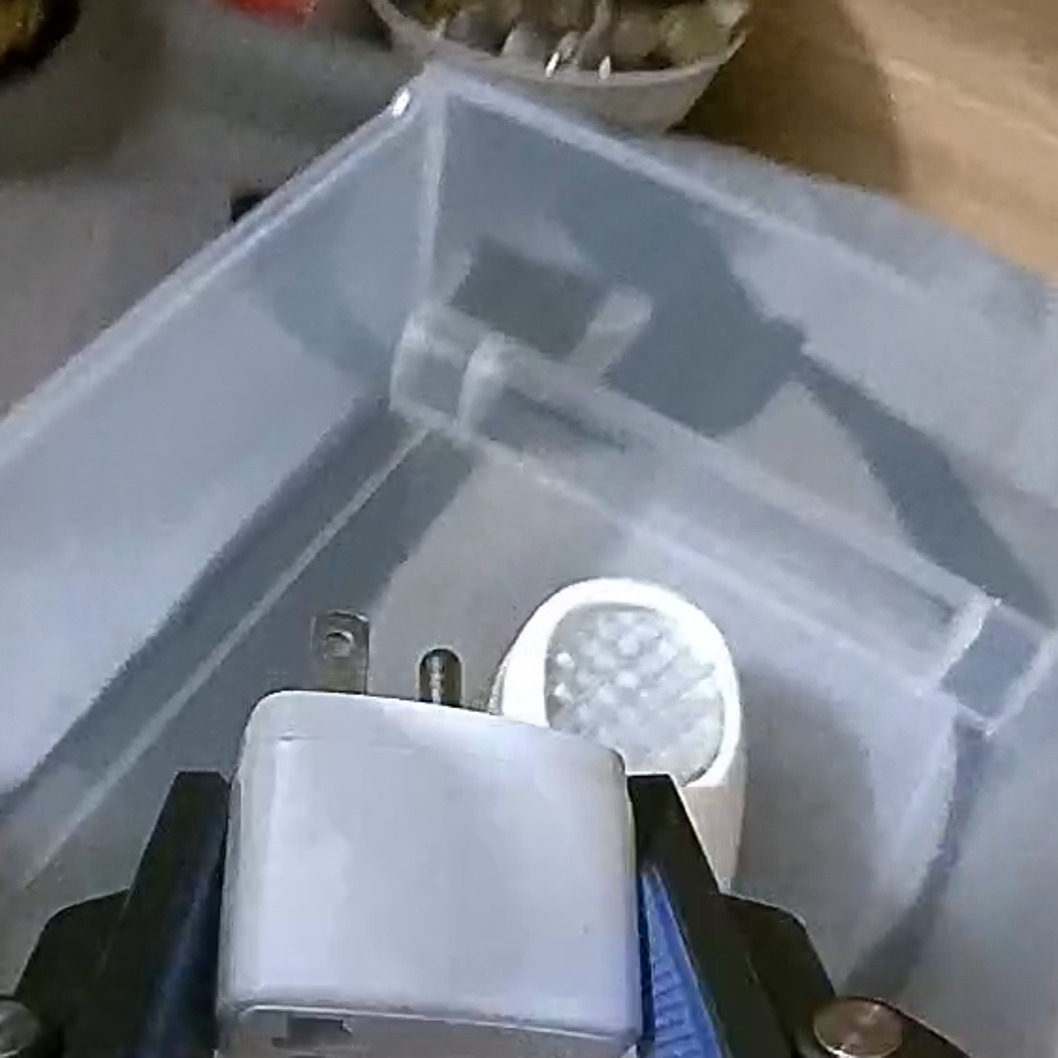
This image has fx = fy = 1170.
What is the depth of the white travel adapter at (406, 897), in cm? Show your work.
Actual size ≈ 3.6 cm
Endpoints: (224, 897), (635, 897)
Size in pixels = 635 - 224 = 411 px
Distance from the camera = focal length × actual size / size in pixels = 1170 × 3.6 / 411 = 10.2 cm
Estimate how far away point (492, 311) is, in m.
0.239
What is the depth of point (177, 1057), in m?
0.084
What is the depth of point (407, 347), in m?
0.250
